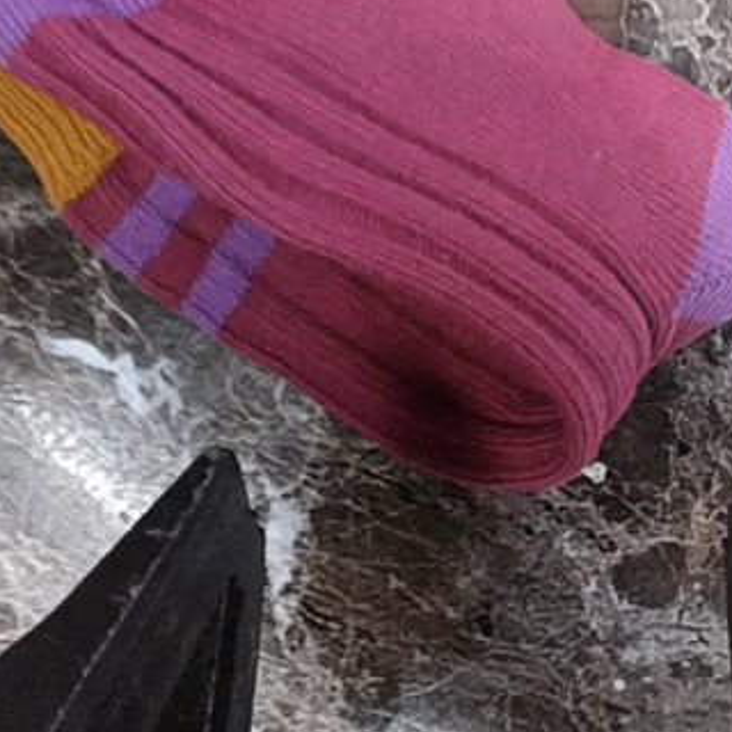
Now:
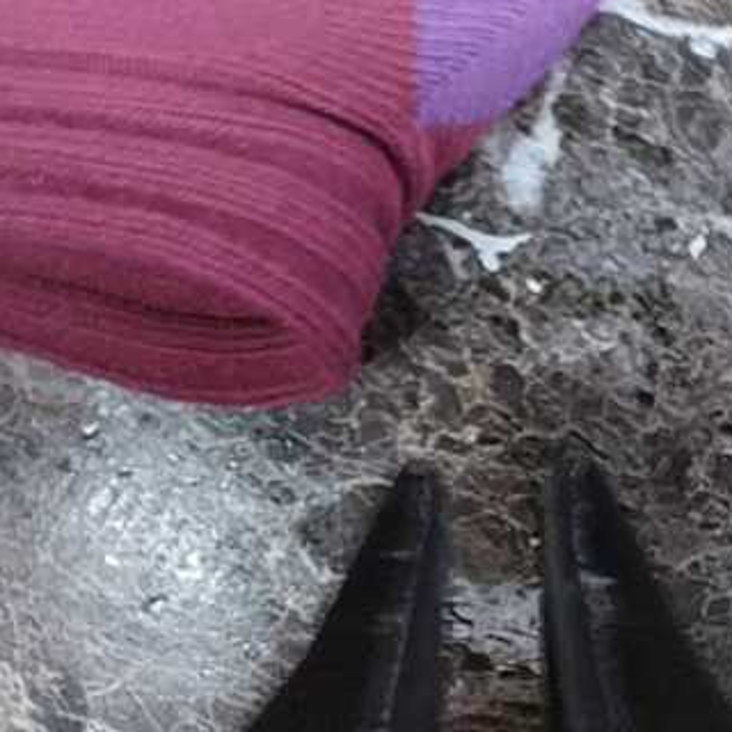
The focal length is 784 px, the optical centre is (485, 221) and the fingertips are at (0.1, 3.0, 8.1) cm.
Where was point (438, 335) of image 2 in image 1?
[731, 442]
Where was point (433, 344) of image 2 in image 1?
[727, 448]
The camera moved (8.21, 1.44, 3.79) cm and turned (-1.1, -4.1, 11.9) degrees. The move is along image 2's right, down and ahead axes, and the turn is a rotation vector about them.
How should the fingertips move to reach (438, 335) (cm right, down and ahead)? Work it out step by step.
In image 1: (731, 442)
Lens distortion: large, but it mostly cancels out here
With the camera's turn undone = (731, 442) rotated by (1.1, 4.1, -11.9) degrees = (833, 369)
Shift in x = 833 - 438 = 395 px
Pixels from centre = 833 - 485 = 348 px
Depth = (focal length * move right - pixels from centre * move ahead) / shift = (784 * 8.21 - 348 * 3.79) / 395 = (6436.64 - 1318.92) / 395 = 5117.72 / 395 = 13.0 cm
Right of the camera = (x - centre x) * depth / focal length = (438 - 485) * 13.0 / 784 = -0.8 cm
Down from the camera = (y - centre y) * depth / focal length = (335 - 221) * 13.0 / 784 = 1.9 cm
From the fingertips = (right, down, depth) - fingertips = (-0.8, 1.9, 13.0) - (0.1, 3.0, 8.1) = (-0.9, -1.1, 4.9) cm
Is that point where the fingertips would close? no
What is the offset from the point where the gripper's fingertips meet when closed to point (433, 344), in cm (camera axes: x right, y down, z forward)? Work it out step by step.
In image 1: (727, 448)
Lens distortion: large, but it mostly cancels out here
With the camera's turn undone = (727, 448) rotated by (1.1, 4.1, -11.9) degrees = (830, 376)
Shift in x = 830 - 433 = 397 px
Pixels from centre = 830 - 485 = 345 px
Depth = (focal length * move right - pixels from centre * move ahead) / shift = (784 * 8.21 - 345 * 3.79) / 397 = (6436.64 - 1307.55) / 397 = 5129.09 / 397 = 12.9 cm
Right of the camera = (x - centre x) * depth / focal length = (433 - 485) * 12.9 / 784 = -0.9 cm
Down from the camera = (y - centre y) * depth / focal length = (344 - 221) * 12.9 / 784 = 2.0 cm
From the fingertips = (right, down, depth) - fingertips = (-0.9, 2.0, 12.9) - (0.1, 3.0, 8.1) = (-1.0, -1.0, 4.8) cm
Is that point where the fingertips would close? no
